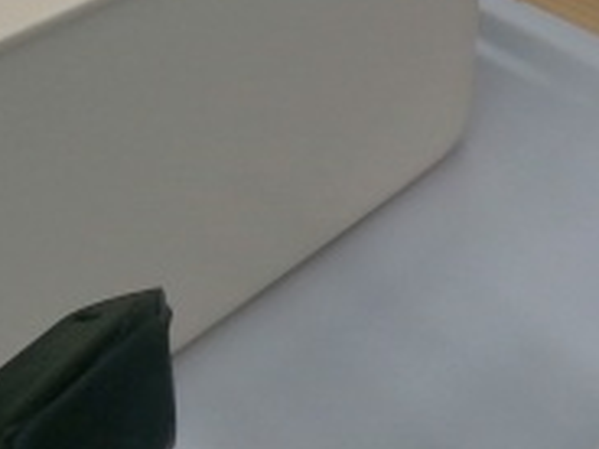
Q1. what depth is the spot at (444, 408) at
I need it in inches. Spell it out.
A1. Ten inches.

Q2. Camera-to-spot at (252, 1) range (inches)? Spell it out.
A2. Eight inches.

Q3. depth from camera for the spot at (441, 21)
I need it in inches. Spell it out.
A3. Ten inches.

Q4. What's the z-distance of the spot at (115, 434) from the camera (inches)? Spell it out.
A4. Three inches.

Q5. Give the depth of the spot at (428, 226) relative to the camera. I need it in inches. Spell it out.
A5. Twelve inches.

